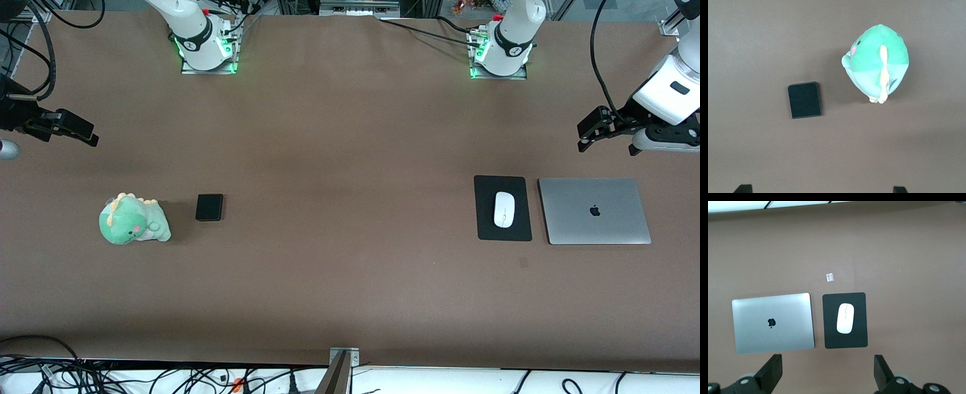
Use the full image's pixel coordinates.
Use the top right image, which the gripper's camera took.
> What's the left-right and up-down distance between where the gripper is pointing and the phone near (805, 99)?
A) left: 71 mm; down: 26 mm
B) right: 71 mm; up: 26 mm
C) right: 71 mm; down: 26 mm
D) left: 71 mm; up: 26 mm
D) left: 71 mm; up: 26 mm
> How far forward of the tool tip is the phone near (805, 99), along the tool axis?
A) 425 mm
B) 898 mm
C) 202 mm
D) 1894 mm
A) 425 mm
